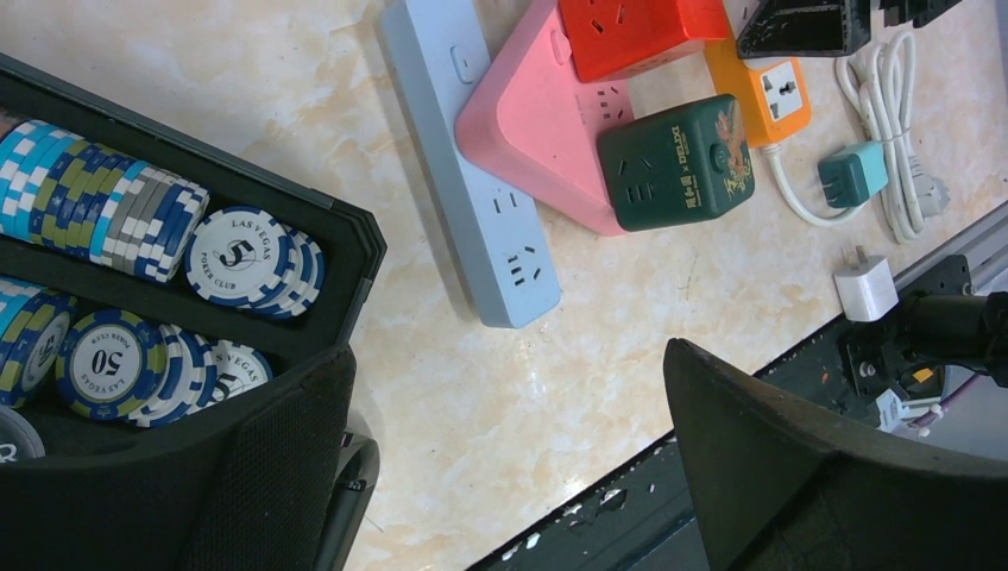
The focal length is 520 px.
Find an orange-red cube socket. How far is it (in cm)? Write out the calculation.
Pixel: (631, 35)
Edges: (569, 41), (706, 41)
Size in the image = 706 − 569 = 137 px
Physical size ≈ 6.6 cm
Depth = focal length × physical size / size in the image = 520 × 6.6 / 137 = 25.1 cm
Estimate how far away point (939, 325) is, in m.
0.43
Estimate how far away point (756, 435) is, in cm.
9.5
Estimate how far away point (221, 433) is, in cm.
8.0
